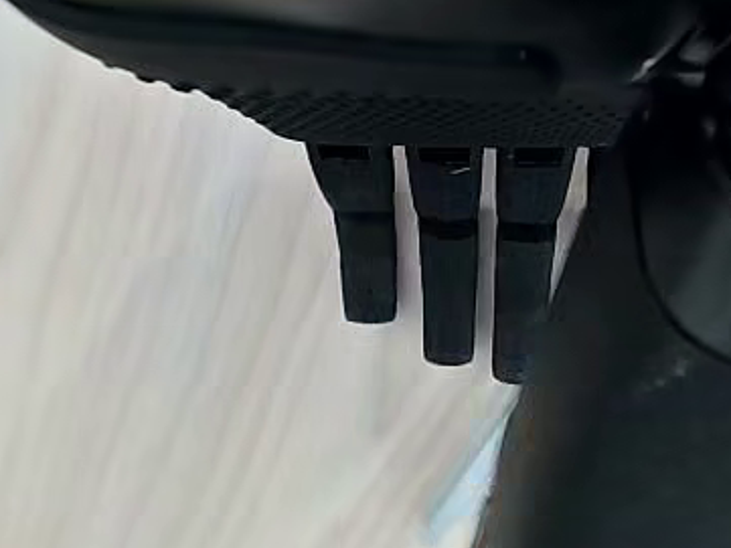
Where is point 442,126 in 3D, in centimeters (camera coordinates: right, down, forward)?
(1.0, -1.9, 8.0)

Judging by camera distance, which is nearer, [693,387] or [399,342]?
[693,387]

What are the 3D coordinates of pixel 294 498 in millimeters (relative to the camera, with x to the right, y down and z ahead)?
(-28, 94, 276)

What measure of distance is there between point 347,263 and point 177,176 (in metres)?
0.07

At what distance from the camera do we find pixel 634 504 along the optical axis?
0.06 m

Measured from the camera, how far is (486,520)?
0.251ft

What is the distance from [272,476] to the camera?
272 millimetres

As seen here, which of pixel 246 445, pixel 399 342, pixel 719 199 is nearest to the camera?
pixel 719 199

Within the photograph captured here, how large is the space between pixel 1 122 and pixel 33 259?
4.9 centimetres

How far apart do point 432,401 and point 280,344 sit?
5.9 centimetres

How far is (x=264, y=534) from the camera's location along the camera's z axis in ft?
0.96

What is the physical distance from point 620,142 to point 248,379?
208mm

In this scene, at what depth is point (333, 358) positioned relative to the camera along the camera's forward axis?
234 mm

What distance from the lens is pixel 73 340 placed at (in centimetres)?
25.7

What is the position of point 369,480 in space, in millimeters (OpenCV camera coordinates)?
(3, 84, 261)

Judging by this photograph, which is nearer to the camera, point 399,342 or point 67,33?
point 67,33

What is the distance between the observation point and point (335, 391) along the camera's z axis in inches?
9.51

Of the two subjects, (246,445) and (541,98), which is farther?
(246,445)

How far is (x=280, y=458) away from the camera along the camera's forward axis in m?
0.27

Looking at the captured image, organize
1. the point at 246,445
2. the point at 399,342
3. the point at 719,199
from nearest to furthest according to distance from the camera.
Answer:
the point at 719,199 → the point at 399,342 → the point at 246,445

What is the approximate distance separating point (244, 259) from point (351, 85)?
0.527ft

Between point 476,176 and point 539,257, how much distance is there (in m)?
0.03

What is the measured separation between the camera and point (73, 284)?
0.24 meters
